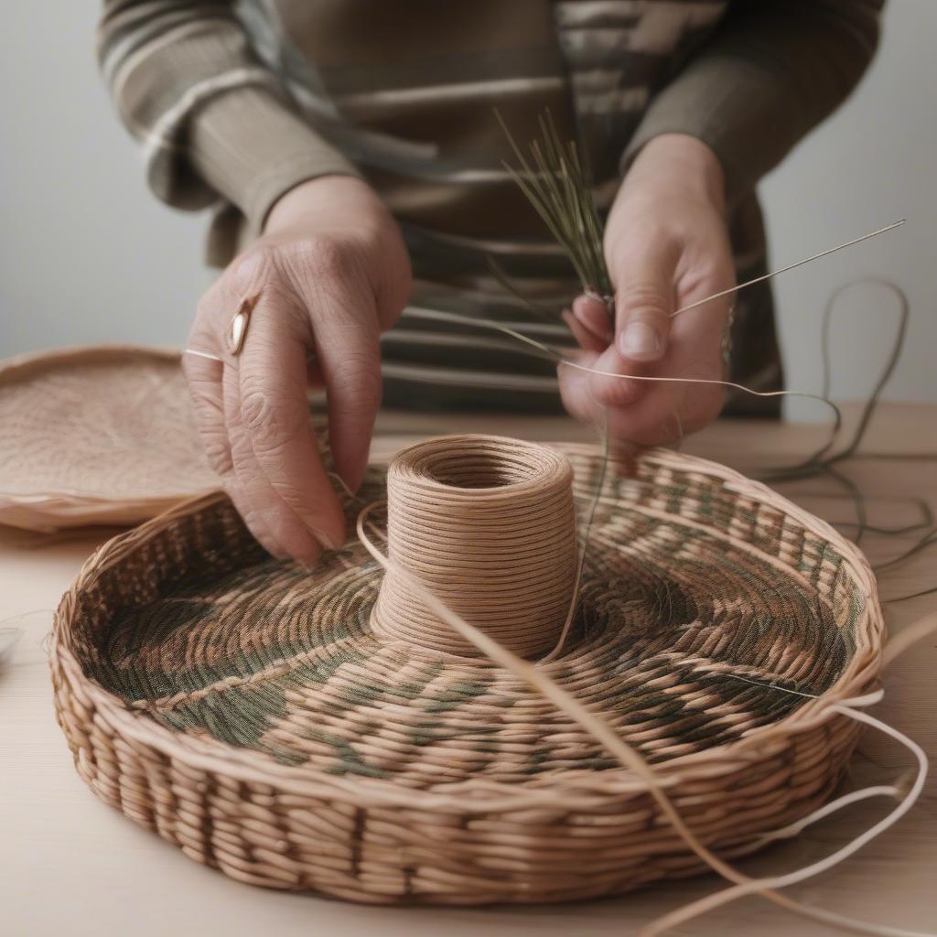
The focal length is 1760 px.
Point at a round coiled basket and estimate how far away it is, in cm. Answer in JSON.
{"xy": [461, 733], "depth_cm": 77.9}
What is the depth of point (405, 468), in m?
0.857
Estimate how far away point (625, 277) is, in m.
0.989
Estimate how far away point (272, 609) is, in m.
0.908
